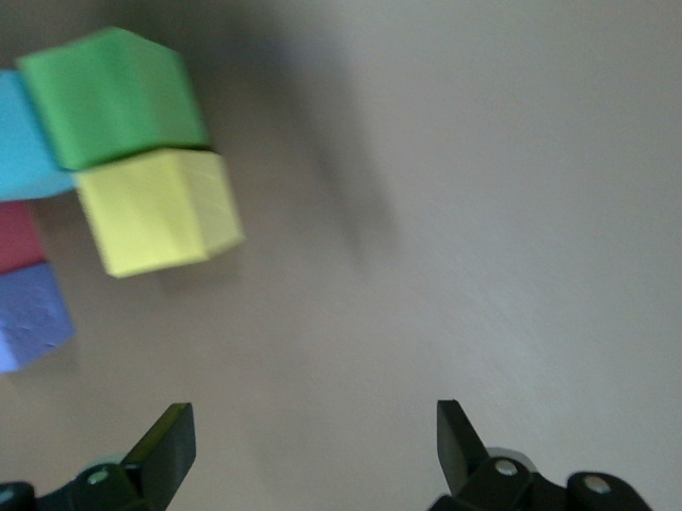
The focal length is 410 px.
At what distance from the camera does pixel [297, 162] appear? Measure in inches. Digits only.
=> 10.8
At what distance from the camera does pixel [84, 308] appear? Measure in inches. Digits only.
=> 12.3
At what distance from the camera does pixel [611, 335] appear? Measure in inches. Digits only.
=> 11.1
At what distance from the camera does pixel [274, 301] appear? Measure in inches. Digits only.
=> 11.7
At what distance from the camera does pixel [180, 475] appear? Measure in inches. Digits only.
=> 5.4
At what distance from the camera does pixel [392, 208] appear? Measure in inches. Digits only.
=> 10.9
